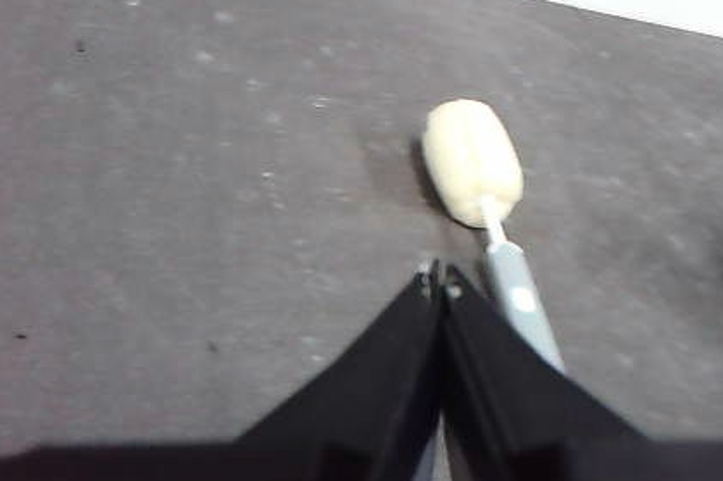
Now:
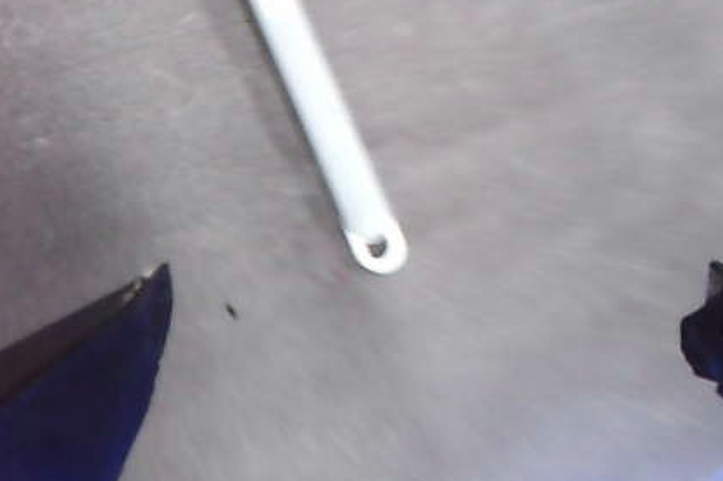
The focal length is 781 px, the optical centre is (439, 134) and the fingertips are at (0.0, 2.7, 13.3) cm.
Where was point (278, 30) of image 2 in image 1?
[524, 320]
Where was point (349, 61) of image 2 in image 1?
[576, 370]
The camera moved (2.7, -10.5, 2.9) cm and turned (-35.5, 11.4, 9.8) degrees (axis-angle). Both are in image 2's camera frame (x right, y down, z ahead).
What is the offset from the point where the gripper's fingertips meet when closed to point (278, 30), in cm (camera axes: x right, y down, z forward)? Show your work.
Same point in image 1: (524, 320)
Lens distortion: small
Corrected for the turn = (524, 320) rotated by (35.5, -11.4, -9.8) degrees = (352, -187)
Parallax in y = -187 - 30 = -217 px
Pixels from centre = -187 - 134 = -321 px
Depth = (focal length * move down - pixels from centre * move ahead) / parallax = (781 * (-10.5) - (-321) * 2.9) / (-217) = (-8200.5 - (-930.9)) / (-217) = -7269.6 / (-217) = 33.5 cm
Right of the camera = (x - centre x) * depth / focal length = (278 - 439) * 33.5 / 781 = -6.9 cm
Down from the camera = (y - centre y) * depth / focal length = (30 - 134) * 33.5 / 781 = -4.5 cm
From the fingertips = (right, down, depth) - fingertips = (-6.9, -4.5, 33.5) - (0.0, 2.7, 13.3) = (-6.9, -7.2, 20.2) cm
Between the fingers? no
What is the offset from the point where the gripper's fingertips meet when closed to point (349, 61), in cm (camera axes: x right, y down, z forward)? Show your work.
Same point in image 1: (576, 370)
Lens distortion: small
Corrected for the turn = (576, 370) rotated by (35.5, -11.4, -9.8) degrees = (411, -143)
Parallax in y = -143 - 61 = -204 px
Pixels from centre = -143 - 134 = -277 px
Depth = (focal length * move down - pixels from centre * move ahead) / parallax = (781 * (-10.5) - (-277) * 2.9) / (-204) = (-8200.5 - (-803.3)) / (-204) = -7397.2 / (-204) = 36.3 cm
Right of the camera = (x - centre x) * depth / focal length = (349 - 439) * 36.3 / 781 = -4.2 cm
Down from the camera = (y - centre y) * depth / focal length = (61 - 134) * 36.3 / 781 = -3.4 cm
From the fingertips = (right, down, depth) - fingertips = (-4.2, -3.4, 36.3) - (0.0, 2.7, 13.3) = (-4.2, -6.1, 23.0) cm
Between the fingers? no
